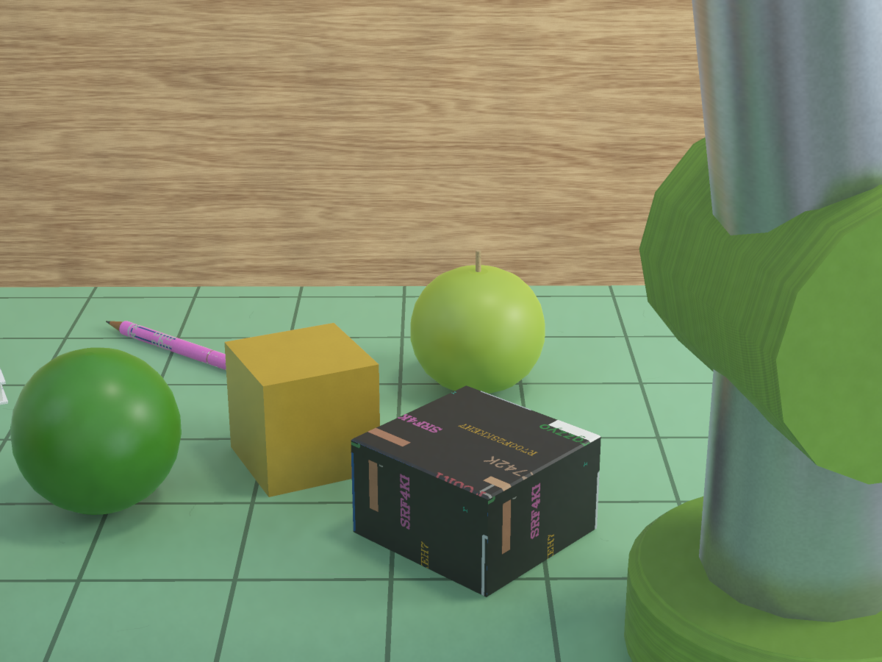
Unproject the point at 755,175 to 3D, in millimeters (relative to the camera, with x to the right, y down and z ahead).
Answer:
(89, -44, 413)

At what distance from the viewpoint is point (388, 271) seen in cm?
114.8

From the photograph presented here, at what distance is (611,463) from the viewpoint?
633mm

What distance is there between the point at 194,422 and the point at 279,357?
0.260ft

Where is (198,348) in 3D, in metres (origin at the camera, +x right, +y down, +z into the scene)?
(-0.121, 0.009, 0.732)

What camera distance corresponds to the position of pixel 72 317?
0.79 m

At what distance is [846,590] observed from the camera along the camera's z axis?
0.46m

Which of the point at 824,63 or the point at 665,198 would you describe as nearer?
the point at 824,63

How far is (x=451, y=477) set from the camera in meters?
0.53

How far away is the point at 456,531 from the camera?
53.6 cm

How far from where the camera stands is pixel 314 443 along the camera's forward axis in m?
0.61

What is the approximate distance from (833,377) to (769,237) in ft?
0.14

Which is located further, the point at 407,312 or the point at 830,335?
the point at 407,312

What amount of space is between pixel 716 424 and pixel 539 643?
10.5 cm

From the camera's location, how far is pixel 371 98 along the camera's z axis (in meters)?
1.09

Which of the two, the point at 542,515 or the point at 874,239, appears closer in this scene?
the point at 874,239

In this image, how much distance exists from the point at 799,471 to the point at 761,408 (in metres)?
0.03
